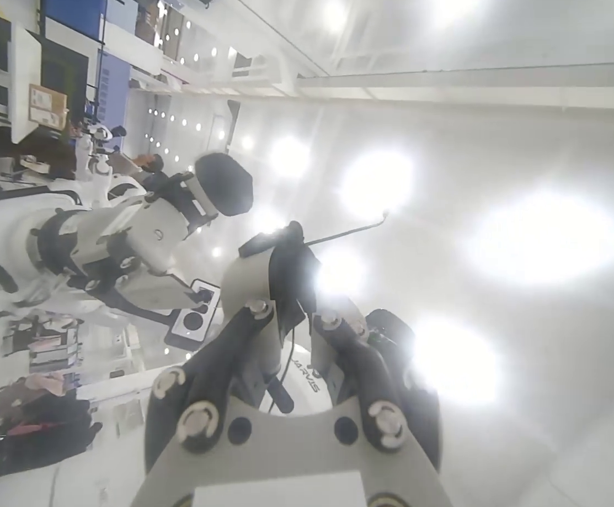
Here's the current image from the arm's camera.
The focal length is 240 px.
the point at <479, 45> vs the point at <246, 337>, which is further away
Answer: point at <479, 45>
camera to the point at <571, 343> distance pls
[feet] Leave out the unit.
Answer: 5.6
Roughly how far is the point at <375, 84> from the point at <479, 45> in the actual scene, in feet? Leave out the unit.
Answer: 2.6
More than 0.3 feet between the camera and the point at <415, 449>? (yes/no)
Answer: No
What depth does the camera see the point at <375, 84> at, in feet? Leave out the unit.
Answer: 7.8
